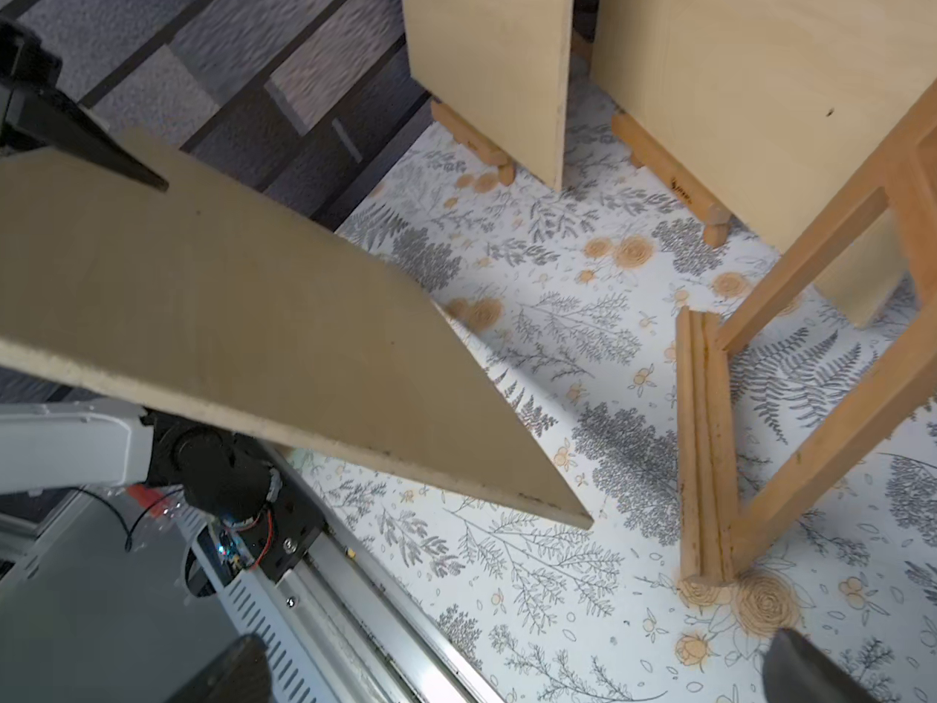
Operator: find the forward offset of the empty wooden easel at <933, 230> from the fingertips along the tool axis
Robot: 13.0 cm
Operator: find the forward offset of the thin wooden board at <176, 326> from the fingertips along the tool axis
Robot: 11.8 cm
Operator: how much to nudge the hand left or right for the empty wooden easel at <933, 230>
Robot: right: 15.8 cm
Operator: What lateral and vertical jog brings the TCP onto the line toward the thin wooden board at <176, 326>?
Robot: left: 13.2 cm / up: 1.7 cm
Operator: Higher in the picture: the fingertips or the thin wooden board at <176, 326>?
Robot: the thin wooden board at <176, 326>
